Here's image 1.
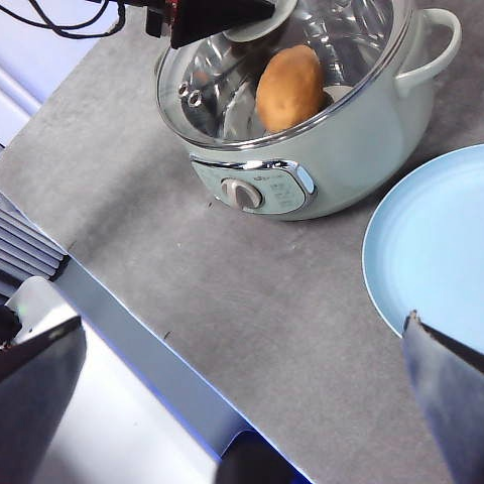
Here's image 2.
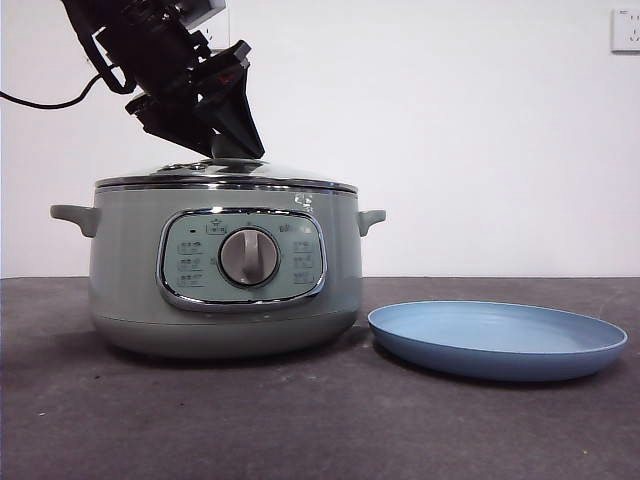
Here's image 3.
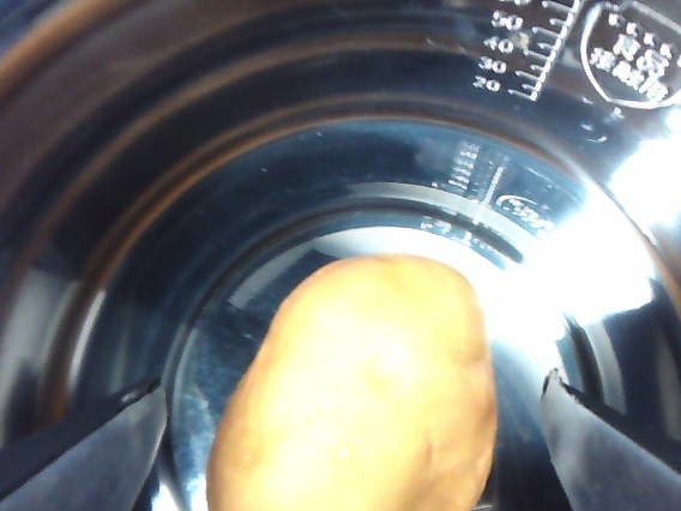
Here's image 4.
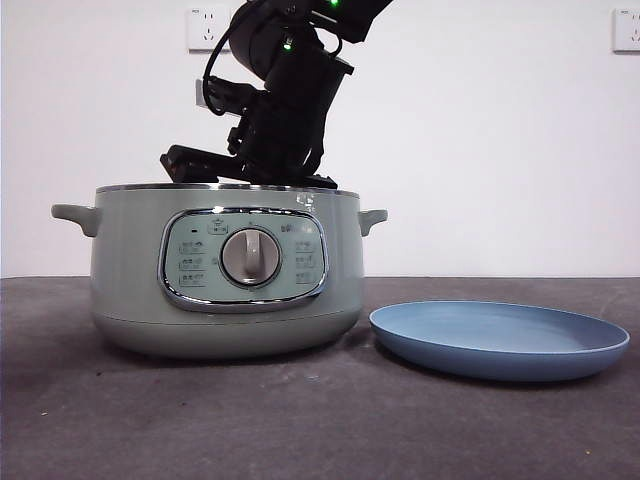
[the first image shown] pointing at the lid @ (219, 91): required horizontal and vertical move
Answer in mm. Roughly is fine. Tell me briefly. 28 millimeters to the left and 45 millimeters up, roughly.
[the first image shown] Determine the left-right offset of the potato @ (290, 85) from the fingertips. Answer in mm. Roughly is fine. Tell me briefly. Approximately 42 millimeters to the right.
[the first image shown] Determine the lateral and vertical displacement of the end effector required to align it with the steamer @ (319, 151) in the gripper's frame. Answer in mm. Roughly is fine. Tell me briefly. Go 59 millimeters to the right and 8 millimeters up.
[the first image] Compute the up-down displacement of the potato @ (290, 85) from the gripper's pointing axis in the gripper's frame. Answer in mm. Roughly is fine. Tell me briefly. It's 54 millimeters up.
